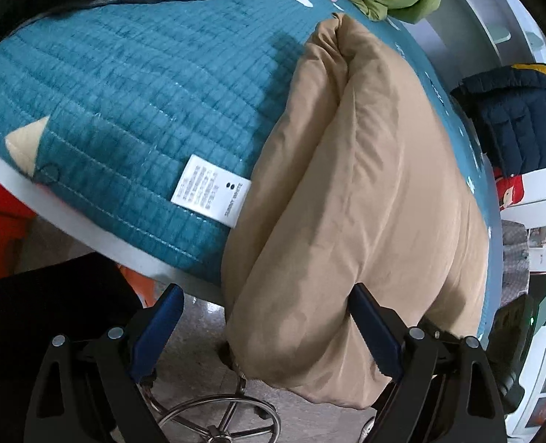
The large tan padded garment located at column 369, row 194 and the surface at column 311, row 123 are 5.0cm apart.
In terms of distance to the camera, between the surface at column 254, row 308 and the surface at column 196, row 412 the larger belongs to the surface at column 196, row 412.
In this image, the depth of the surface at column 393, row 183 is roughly 10.3cm.
